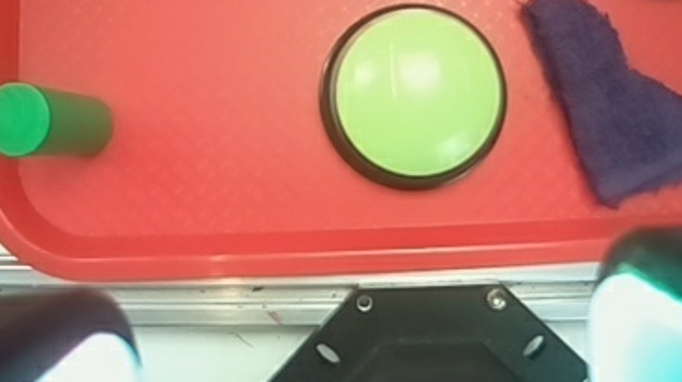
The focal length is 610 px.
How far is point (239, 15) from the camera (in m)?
0.30
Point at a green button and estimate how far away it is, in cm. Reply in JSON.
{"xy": [416, 93], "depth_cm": 26.0}
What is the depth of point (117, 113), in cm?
29.0
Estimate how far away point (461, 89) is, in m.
0.26
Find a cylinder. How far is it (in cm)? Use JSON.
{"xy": [41, 120], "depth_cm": 22.8}
